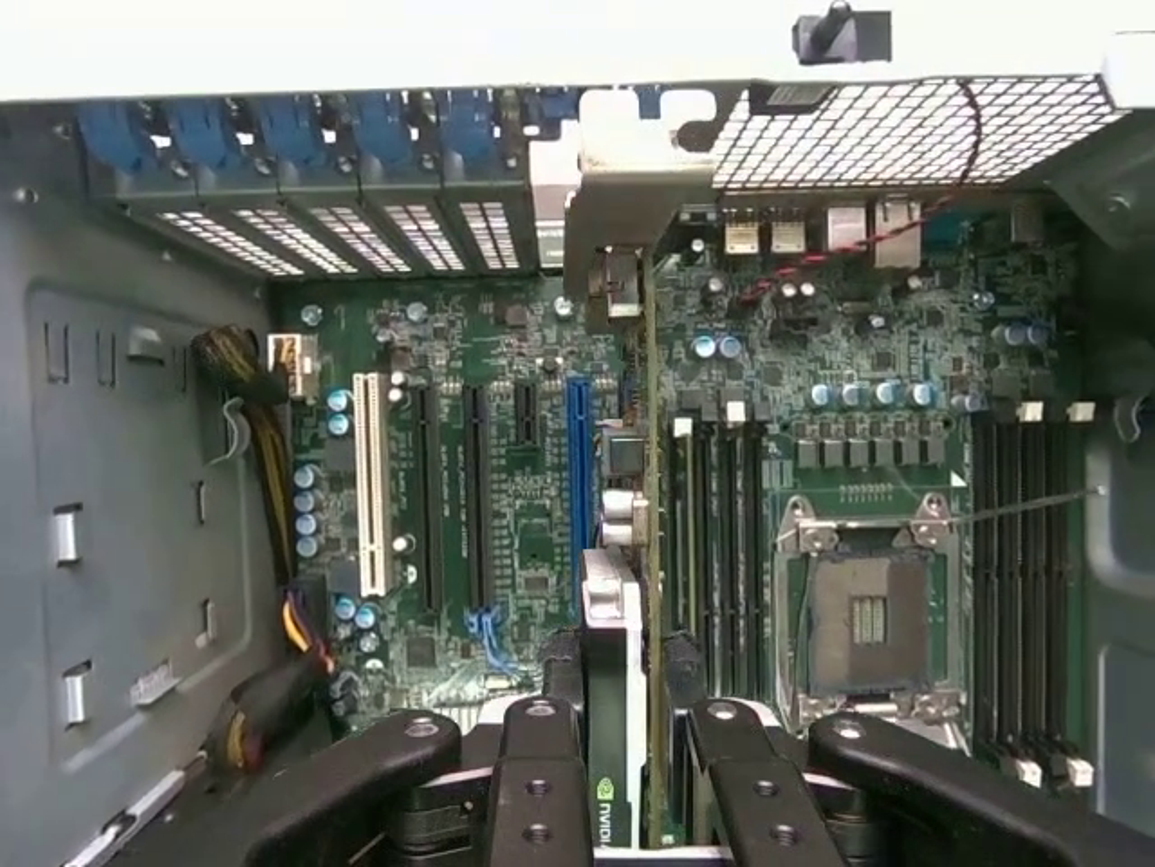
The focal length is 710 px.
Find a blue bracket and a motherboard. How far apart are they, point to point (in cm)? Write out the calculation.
Blue bracket: pixel (114, 130), depth ≈ 15.9 cm
Motherboard: pixel (836, 396), depth ≈ 28.5 cm
Offset across the image ≈ 21.5 cm
Depth offset = 28.5 − 15.9 = 12.6 cm
Distance = √(offset across the image² + depth offset²) = √(21.5² + 12.6²) = 24.9 cm
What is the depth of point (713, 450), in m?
0.281
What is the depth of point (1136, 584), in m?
0.268
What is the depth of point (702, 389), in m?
0.283
